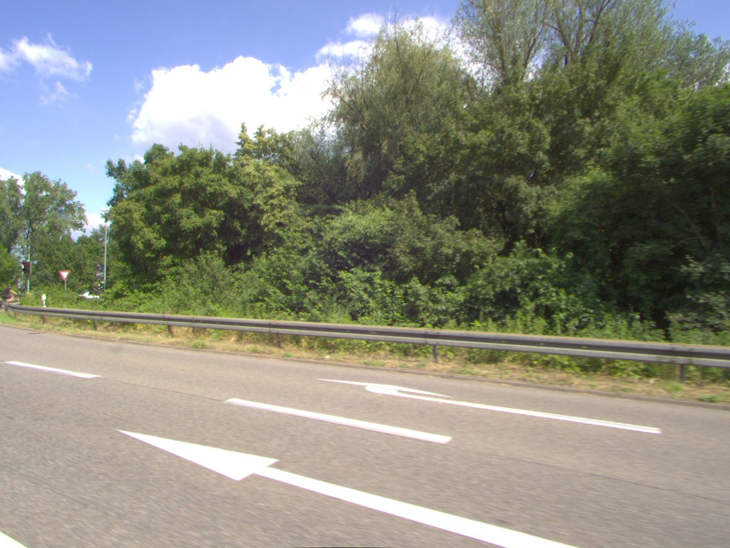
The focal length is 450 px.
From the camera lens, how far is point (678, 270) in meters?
10.2

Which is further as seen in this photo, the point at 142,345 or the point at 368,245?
the point at 368,245

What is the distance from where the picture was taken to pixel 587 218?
1092 cm

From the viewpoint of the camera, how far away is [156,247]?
25743mm

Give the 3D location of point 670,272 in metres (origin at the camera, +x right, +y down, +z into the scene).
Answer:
(6.85, -0.02, 10.48)

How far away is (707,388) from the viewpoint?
7.51 meters

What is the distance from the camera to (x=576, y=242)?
458 inches

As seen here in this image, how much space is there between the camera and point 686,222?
9.98 m

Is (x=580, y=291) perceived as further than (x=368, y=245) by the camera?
No

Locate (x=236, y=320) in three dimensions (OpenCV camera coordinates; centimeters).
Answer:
(-334, 116, 1140)

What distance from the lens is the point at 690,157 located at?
9176 millimetres

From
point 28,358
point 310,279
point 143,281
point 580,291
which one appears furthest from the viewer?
point 143,281

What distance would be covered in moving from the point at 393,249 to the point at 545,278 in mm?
4472

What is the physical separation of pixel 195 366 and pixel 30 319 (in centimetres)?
1430

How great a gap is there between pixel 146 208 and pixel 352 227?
658 inches

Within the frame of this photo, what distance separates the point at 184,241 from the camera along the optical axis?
26.0m

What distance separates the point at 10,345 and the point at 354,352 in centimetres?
904

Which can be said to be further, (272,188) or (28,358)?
(272,188)

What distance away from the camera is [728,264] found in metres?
9.53

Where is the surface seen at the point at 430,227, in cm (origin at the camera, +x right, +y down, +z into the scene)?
(204, -141, 1431)

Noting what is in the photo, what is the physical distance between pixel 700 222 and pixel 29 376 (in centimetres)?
1341

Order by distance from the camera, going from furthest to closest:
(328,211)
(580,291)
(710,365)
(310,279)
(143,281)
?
1. (328,211)
2. (143,281)
3. (310,279)
4. (580,291)
5. (710,365)

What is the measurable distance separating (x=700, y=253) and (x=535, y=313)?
347 cm
